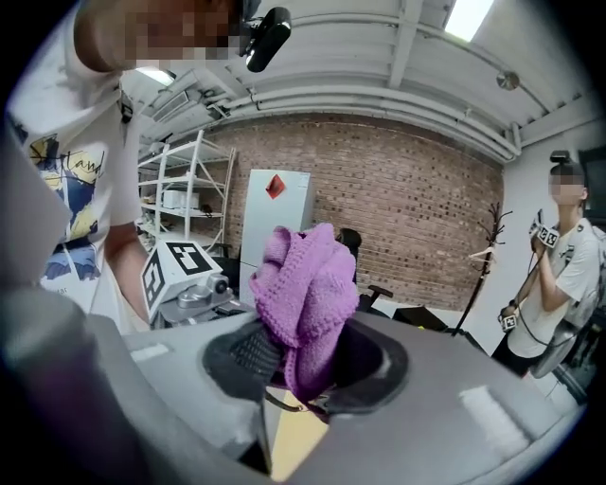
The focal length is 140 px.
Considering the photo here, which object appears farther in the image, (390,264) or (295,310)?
(390,264)

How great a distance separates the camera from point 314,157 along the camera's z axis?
154.1 cm

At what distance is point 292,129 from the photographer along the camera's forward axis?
154.3cm

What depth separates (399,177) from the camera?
1.346 meters

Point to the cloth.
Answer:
(306, 294)

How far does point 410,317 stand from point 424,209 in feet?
3.785

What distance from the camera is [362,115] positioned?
1.311m

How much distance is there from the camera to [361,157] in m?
1.415

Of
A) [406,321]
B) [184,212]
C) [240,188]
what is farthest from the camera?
[240,188]

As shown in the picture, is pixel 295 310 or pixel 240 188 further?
pixel 240 188

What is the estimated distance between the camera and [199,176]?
191.9 cm

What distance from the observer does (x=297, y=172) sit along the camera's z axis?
102.2 centimetres

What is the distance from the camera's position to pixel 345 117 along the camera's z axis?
1.370 meters

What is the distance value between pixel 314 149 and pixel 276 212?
101.8cm

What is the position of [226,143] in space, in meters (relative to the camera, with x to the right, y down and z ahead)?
(-1.260, -1.510, 1.780)

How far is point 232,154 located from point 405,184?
7.397ft

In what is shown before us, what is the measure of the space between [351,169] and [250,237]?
128.8cm

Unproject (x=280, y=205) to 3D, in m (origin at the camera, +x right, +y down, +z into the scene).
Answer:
(-0.214, -0.280, 1.085)
